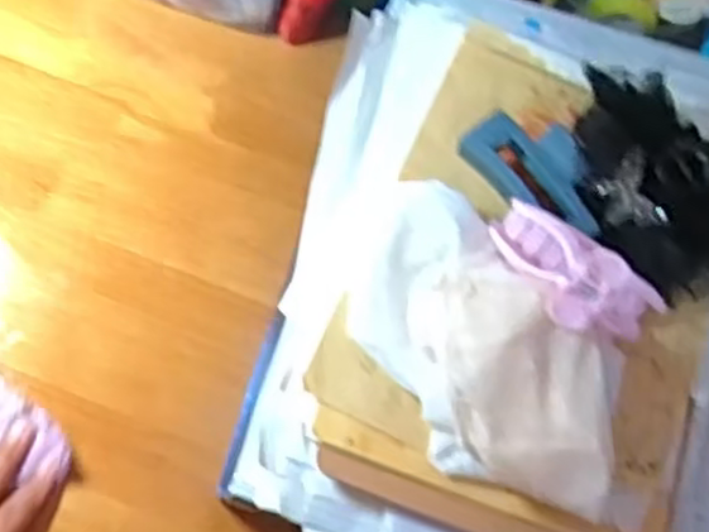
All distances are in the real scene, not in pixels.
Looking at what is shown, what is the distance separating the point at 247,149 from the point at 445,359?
242mm

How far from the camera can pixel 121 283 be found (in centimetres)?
59.2

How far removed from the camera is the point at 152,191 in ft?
2.018

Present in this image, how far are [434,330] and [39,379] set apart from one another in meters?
0.257

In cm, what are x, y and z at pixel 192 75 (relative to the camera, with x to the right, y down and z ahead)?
(-11.9, -13.9, 64.0)

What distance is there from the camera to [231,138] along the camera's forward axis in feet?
2.096

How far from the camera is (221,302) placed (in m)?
0.603

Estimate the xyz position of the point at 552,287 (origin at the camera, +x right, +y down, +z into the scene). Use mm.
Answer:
(96, 10, 476)

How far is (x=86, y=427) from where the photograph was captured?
0.557 m

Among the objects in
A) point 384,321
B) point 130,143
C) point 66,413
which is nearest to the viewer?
point 384,321

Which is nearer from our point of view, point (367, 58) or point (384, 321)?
point (384, 321)

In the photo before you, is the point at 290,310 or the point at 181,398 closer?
the point at 290,310

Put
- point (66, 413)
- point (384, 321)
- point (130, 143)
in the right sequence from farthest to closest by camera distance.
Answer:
point (130, 143) → point (66, 413) → point (384, 321)

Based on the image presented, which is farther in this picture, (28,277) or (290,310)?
(28,277)

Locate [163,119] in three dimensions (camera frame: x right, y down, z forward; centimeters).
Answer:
(-13.8, -10.6, 62.9)

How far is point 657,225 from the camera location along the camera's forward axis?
1.673ft

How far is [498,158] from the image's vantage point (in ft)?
1.720

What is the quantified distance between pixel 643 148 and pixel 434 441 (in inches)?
7.37

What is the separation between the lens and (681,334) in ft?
1.758

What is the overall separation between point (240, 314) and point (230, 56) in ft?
0.631

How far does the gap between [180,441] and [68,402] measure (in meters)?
0.076

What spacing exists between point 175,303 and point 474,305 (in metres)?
0.218

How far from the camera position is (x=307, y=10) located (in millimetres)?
621
